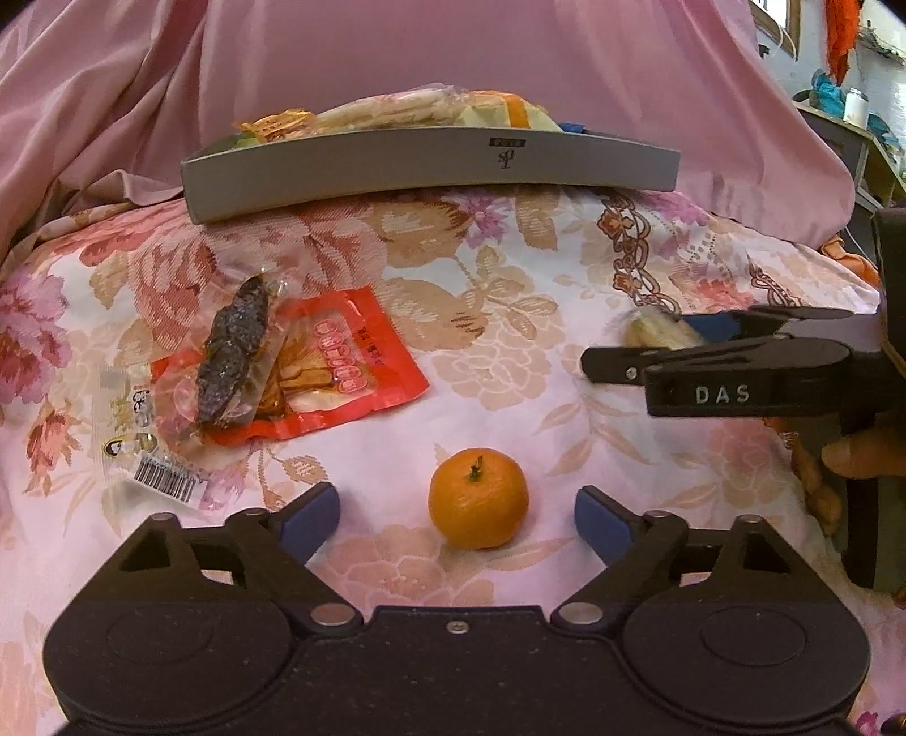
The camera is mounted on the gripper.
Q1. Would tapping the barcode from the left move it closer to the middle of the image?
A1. yes

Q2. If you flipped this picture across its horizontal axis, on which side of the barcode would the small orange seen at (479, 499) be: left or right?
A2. right

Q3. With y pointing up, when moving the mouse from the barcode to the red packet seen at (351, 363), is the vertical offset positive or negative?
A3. positive

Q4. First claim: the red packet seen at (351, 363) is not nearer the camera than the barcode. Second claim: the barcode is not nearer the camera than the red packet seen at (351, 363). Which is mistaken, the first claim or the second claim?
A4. the second claim

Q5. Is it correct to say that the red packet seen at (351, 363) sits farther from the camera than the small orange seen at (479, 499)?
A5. yes

